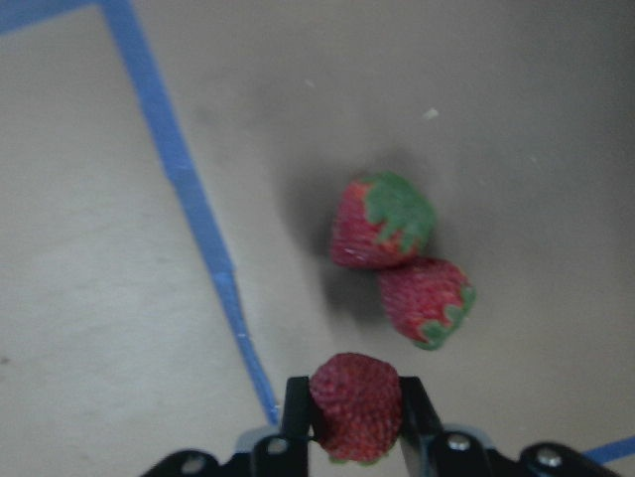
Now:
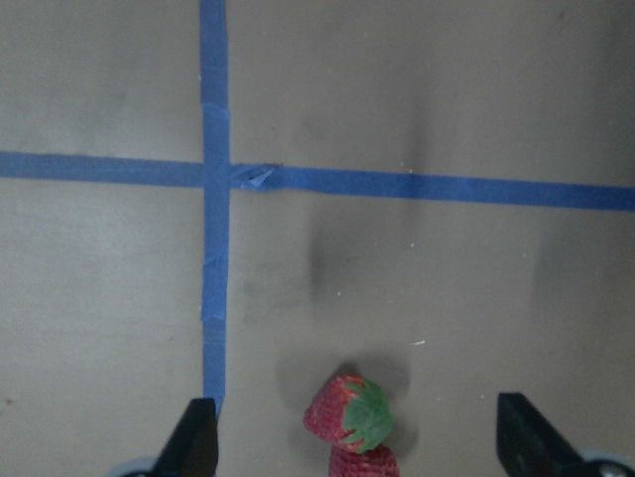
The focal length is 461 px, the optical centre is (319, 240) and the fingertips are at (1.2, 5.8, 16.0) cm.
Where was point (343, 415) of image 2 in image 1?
[365, 208]
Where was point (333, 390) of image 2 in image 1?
[348, 194]
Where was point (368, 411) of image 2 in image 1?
[393, 192]
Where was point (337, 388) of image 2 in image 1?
[352, 189]
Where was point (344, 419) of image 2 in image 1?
[368, 212]
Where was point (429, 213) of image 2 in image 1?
out of view
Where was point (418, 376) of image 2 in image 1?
[444, 162]
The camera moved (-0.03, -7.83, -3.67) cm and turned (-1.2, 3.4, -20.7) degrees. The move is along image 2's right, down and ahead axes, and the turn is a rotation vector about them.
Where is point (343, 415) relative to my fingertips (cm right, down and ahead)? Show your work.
Same point in image 1: (365, 208)
Lens distortion: small
Without the rotation = (365, 208) rotated by (1.2, -3.4, 20.7) degrees = (348, 212)
Shift in y = 212 - 415 = -203 px
Pixels from centre = 212 - 240 = -28 px
Depth = (focal length · move down - pixels from centre · move ahead) / shift = (461 · (-7.83) - (-28) · (-3.67)) / (-203) = (-3609.63 - 102.76) / (-203) = -3712.39 / (-203) = 18.3 cm
Right of the camera = (x - centre x) · depth / focal length = (343 - 319) · 18.3 / 461 = 1.0 cm
Down from the camera = (y - centre y) · depth / focal length = (415 - 240) · 18.3 / 461 = 6.9 cm
From the fingertips = (right, down, depth) - fingertips = (1.0, 6.9, 18.3) - (1.2, 5.8, 16.0) = (-0.2, 1.1, 2.3) cm
Would the fingertips close on that exact spot? no
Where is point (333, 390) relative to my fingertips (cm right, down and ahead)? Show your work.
Same point in image 1: (348, 194)
Lens distortion: small
Without the rotation = (348, 194) rotated by (1.2, -3.4, 20.7) degrees = (337, 193)
Shift in y = 193 - 390 = -197 px
Pixels from centre = 193 - 240 = -47 px
Depth = (focal length · move down - pixels from centre · move ahead) / shift = (461 · (-7.83) - (-47) · (-3.67)) / (-197) = (-3609.63 - 172.49) / (-197) = -3782.12 / (-197) = 19.2 cm
Right of the camera = (x - centre x) · depth / focal length = (333 - 319) · 19.2 / 461 = 0.6 cm
Down from the camera = (y - centre y) · depth / focal length = (390 - 240) · 19.2 / 461 = 6.2 cm
From the fingertips = (right, down, depth) - fingertips = (0.6, 6.2, 19.2) - (1.2, 5.8, 16.0) = (-0.6, 0.4, 3.2) cm
Would the fingertips close on that exact spot? no
